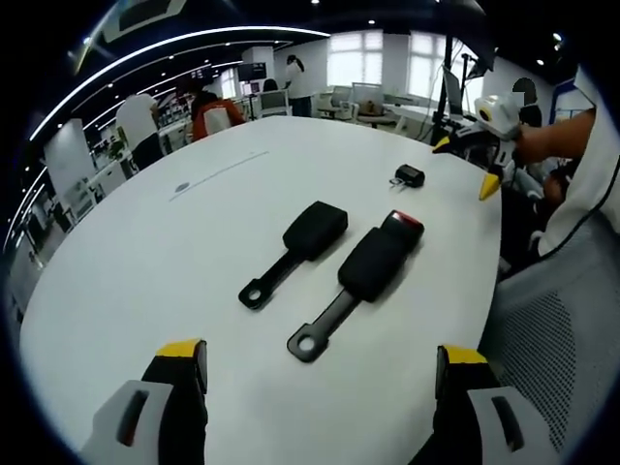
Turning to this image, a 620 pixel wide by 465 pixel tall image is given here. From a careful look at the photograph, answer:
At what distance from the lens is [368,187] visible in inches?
13.03

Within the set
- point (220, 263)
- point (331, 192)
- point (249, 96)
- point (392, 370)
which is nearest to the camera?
point (392, 370)

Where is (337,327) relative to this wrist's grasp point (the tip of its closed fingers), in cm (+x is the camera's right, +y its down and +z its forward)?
(1.3, 1.1, 5.3)

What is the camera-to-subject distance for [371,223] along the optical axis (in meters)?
0.27

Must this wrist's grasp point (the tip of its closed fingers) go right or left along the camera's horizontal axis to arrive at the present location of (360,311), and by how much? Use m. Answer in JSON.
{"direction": "right", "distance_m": 0.036}

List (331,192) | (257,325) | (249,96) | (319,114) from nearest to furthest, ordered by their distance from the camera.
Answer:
(257,325) → (331,192) → (249,96) → (319,114)

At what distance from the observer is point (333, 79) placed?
370.8 cm

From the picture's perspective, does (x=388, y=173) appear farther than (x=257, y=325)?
Yes

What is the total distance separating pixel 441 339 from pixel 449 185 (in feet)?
1.11

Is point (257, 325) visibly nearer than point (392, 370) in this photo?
No

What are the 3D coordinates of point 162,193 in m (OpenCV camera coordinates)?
(-0.366, -0.128, 0.367)

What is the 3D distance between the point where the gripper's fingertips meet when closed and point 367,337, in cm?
6.3

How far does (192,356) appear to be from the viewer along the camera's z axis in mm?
73

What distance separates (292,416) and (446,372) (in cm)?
11.3

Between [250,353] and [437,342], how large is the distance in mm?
166

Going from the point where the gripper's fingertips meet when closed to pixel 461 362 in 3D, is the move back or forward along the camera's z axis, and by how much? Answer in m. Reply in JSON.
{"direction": "back", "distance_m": 0.048}

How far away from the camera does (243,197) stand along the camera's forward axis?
0.32 meters

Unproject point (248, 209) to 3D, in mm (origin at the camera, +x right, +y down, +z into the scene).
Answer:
(-104, -57, 291)

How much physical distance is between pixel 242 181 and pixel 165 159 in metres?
0.56

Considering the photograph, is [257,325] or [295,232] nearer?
[257,325]

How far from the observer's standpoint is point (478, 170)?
44.9 cm

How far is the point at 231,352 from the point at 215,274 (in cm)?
9.4

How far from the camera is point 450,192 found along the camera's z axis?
0.34 m

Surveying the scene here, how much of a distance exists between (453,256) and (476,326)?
9.9 cm

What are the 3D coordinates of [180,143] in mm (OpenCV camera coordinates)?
(-1657, -1250, 1825)

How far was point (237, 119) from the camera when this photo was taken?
5.011ft

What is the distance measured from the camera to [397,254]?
197 millimetres
